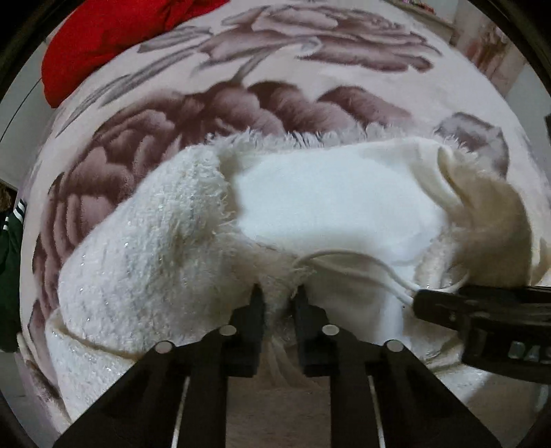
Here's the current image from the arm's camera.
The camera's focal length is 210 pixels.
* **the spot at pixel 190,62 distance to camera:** 8.4 inches
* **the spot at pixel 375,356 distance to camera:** 2.5 inches
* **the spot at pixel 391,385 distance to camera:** 1.9 inches
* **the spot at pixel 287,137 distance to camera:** 6.0 inches
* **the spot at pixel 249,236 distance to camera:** 4.9 inches
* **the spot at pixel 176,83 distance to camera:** 7.7 inches
